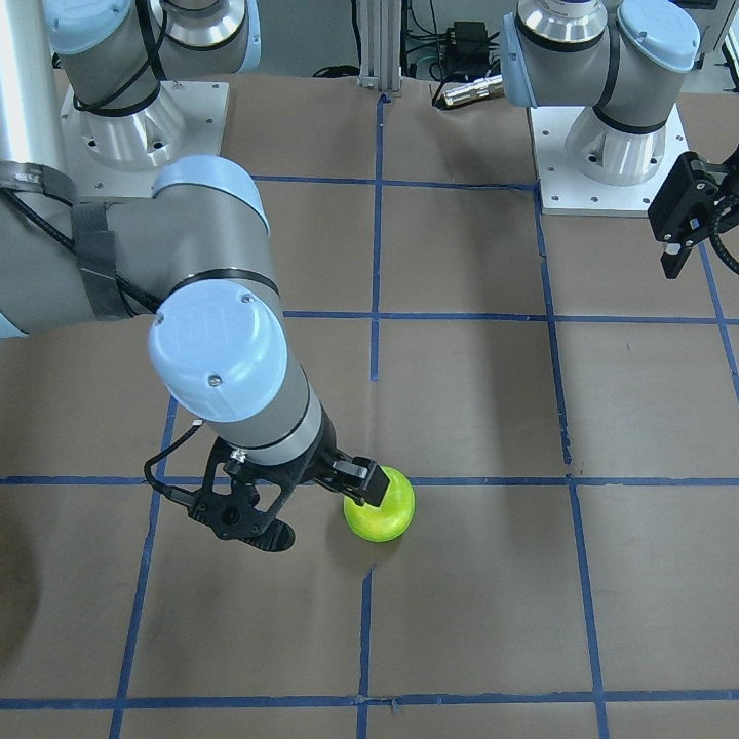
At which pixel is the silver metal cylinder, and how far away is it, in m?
(478, 88), 1.181 m
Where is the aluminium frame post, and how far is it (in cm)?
(380, 21), 109.0 cm
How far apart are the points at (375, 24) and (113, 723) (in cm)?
98.8
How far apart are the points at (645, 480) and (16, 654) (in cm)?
72.0
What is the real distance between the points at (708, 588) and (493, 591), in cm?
24.5
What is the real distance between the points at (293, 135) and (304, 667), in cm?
79.5
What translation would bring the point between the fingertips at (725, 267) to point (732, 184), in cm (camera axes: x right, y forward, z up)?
-3.2, -8.9, 4.1
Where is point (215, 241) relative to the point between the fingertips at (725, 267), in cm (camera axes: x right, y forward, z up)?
-37.0, -8.2, 0.5
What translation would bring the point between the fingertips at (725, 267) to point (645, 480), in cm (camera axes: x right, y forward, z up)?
3.3, 31.5, -21.2
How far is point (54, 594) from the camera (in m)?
0.771
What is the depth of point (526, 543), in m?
0.827
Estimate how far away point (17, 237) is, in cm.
46.1
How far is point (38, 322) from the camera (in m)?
0.479
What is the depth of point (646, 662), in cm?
76.8
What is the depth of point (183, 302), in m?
0.429
